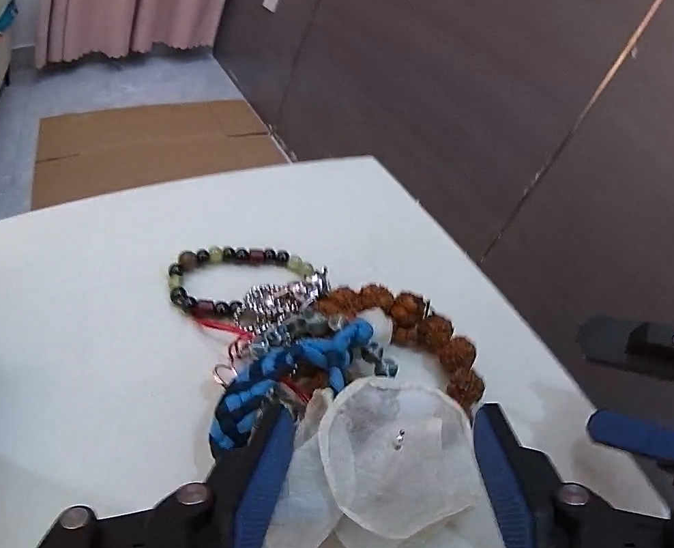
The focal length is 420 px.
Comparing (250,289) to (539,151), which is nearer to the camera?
(250,289)

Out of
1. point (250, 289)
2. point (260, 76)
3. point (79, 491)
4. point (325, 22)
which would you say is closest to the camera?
point (79, 491)

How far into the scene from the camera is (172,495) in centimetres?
7.3

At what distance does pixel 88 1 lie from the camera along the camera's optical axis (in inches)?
38.96

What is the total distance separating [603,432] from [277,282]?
183 mm

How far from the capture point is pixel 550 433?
7.63 inches

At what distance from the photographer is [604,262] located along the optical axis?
0.494 metres

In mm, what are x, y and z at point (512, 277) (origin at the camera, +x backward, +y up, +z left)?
(-628, -3, -278)

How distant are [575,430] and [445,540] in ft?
0.351

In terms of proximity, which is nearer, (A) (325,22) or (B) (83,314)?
(B) (83,314)

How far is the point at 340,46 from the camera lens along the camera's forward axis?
2.847ft

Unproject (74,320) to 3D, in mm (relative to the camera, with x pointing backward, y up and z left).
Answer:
(-164, -19, 120)

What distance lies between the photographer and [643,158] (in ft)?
1.380

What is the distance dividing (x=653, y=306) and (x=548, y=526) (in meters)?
0.532

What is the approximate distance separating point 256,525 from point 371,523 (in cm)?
4.8

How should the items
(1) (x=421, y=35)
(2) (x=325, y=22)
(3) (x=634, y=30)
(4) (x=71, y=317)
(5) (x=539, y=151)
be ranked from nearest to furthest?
(4) (x=71, y=317), (3) (x=634, y=30), (5) (x=539, y=151), (1) (x=421, y=35), (2) (x=325, y=22)

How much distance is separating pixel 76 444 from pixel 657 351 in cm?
20.5

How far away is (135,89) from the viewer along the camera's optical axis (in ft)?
3.855

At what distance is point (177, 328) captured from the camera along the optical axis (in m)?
0.181

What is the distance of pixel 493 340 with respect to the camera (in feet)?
0.758

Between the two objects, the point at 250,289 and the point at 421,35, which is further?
the point at 421,35

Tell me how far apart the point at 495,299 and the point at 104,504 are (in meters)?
0.242

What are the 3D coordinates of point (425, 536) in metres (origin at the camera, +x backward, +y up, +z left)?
(-0.144, -0.106, -0.034)
